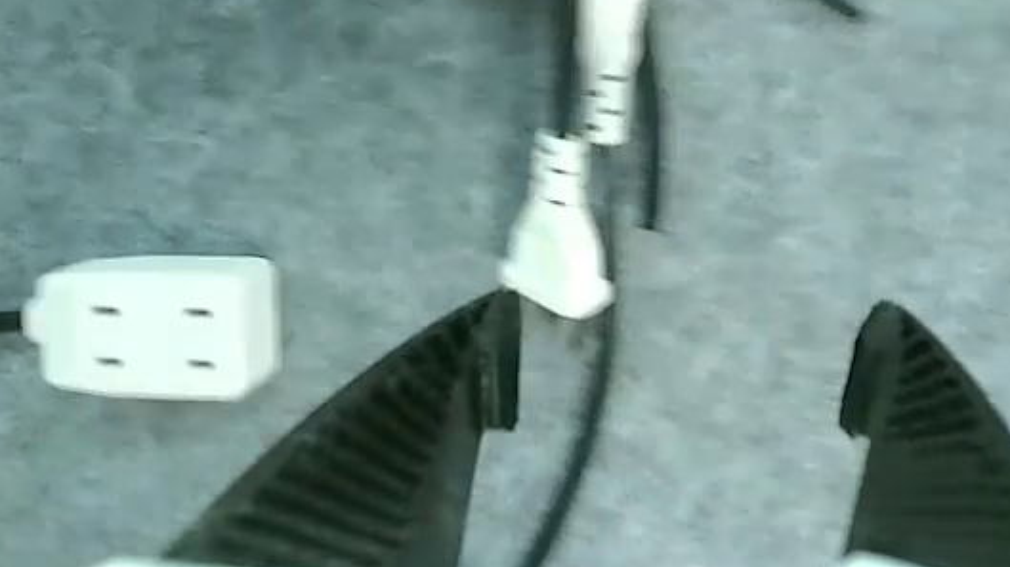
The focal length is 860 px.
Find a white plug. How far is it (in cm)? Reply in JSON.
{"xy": [165, 329], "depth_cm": 19.2}
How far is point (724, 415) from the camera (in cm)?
20.6
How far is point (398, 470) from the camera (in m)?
0.09
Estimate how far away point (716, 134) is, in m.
0.20
